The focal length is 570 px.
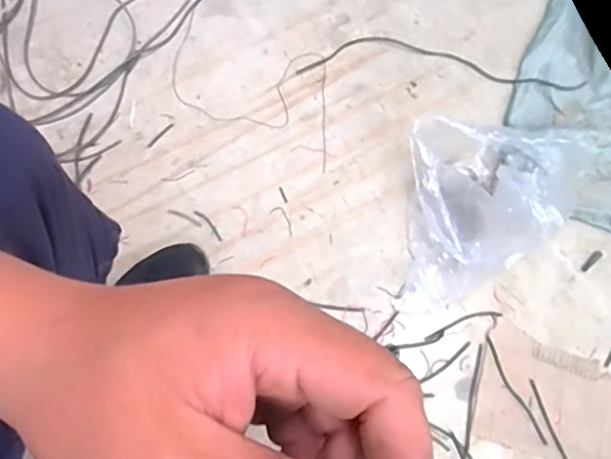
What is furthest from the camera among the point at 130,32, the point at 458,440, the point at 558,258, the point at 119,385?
the point at 130,32

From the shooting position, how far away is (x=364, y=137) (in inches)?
33.87

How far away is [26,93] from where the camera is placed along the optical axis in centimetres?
85.7

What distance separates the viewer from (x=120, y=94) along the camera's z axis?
86.9 cm

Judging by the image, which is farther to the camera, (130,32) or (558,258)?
(130,32)

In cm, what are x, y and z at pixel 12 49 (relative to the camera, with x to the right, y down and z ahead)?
(-45.0, -27.6, 87.5)

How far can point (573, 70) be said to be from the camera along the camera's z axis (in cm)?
92.7

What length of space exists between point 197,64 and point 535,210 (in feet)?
1.81

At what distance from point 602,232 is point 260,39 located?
1.958 ft

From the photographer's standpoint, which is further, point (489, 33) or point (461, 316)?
point (489, 33)

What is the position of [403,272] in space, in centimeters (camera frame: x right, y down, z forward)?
(13.6, 5.9, 79.0)

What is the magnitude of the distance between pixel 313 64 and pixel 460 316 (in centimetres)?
44.8

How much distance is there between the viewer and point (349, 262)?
78.6 cm

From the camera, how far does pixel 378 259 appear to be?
2.595 ft

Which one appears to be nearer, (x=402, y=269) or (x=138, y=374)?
(x=138, y=374)

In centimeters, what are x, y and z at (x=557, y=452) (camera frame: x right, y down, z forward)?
(31.7, 28.0, 71.7)

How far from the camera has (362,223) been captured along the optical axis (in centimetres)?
80.4

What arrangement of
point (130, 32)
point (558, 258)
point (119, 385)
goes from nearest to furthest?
point (119, 385) < point (558, 258) < point (130, 32)

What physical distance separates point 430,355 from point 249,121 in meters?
0.43

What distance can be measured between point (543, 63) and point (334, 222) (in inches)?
17.67

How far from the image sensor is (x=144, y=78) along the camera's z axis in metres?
0.88

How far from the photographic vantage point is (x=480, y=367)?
29.55 inches

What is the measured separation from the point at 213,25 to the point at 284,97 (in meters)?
0.17
